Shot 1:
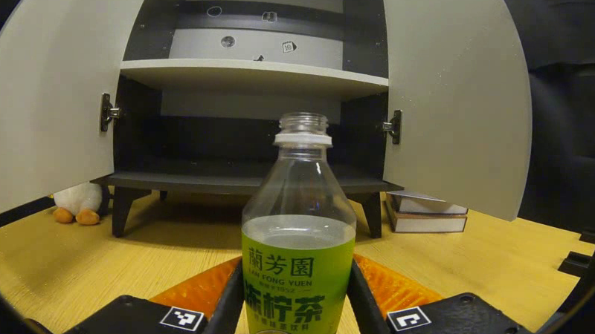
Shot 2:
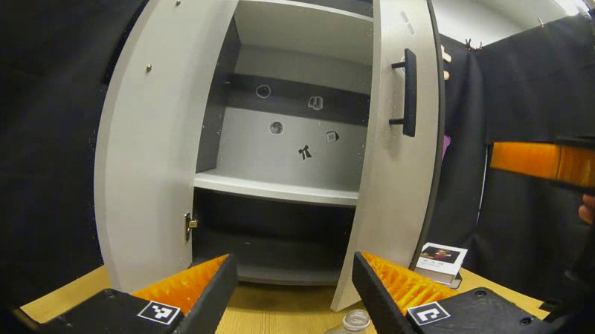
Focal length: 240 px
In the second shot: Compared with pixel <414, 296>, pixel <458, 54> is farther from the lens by 35.5 inches.
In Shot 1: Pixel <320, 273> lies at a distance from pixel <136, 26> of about 17.5 inches.
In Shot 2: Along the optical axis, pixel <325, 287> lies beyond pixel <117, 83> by 17.8 inches.
